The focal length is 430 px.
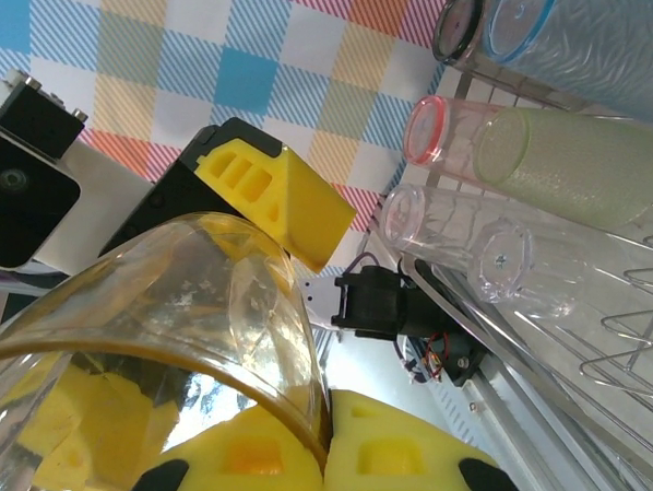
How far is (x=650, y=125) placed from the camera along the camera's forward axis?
1.073 feet

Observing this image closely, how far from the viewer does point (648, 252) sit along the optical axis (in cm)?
33.9

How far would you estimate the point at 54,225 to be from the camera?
16.1cm

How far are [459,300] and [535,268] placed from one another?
226 mm

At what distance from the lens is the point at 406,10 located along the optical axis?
0.683 m

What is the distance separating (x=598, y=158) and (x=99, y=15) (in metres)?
0.648

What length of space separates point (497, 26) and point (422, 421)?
0.298 metres

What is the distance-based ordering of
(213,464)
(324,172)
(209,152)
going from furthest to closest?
(324,172) → (209,152) → (213,464)

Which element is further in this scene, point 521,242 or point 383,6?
point 383,6

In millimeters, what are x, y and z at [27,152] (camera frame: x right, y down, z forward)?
(-102, -32, 143)

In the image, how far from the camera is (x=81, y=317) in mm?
72

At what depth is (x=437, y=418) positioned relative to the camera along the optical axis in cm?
55.1

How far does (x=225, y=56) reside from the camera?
657 mm

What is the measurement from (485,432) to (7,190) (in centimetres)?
48.2

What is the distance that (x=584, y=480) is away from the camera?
352mm

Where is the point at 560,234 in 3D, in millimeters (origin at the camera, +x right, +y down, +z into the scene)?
(186, -9, 343)

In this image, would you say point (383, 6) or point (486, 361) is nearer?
point (486, 361)

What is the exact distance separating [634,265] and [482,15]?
0.229m

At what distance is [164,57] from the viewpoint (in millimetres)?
640

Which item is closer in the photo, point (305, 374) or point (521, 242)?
point (305, 374)

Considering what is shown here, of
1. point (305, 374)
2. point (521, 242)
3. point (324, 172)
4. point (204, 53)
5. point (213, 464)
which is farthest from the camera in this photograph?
point (324, 172)

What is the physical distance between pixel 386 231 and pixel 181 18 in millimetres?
473

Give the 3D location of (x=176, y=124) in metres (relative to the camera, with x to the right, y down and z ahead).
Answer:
(-0.243, -0.196, 0.689)
